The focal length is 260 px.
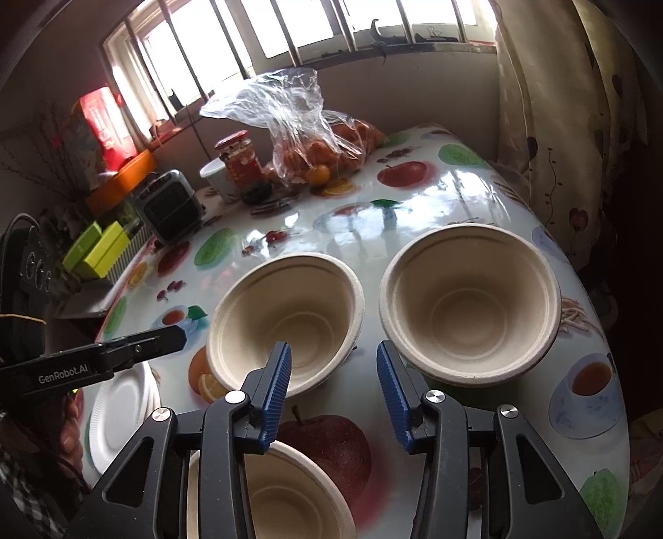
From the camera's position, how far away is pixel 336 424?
166mm

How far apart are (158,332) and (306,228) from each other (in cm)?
23.8

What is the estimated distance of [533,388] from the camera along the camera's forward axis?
128 millimetres

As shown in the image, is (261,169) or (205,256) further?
(261,169)

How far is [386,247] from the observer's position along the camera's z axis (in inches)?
10.63

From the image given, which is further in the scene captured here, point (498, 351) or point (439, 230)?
point (439, 230)

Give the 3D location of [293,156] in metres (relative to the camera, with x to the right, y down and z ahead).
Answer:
(-0.063, -0.214, 0.395)

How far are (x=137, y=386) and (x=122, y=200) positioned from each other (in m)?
0.622

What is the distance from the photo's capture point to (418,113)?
0.490 metres

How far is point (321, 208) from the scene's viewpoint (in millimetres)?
362

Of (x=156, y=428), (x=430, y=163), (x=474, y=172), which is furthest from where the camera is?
(x=430, y=163)

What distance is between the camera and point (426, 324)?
0.624ft

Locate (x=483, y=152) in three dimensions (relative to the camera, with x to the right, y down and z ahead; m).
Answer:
(0.407, -0.344, 0.529)

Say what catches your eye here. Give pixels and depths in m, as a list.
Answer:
- table (468, 194): 0.279 m

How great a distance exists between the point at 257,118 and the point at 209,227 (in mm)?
231

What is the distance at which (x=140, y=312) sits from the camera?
342mm

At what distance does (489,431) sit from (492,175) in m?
0.355

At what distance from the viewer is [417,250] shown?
0.628 feet
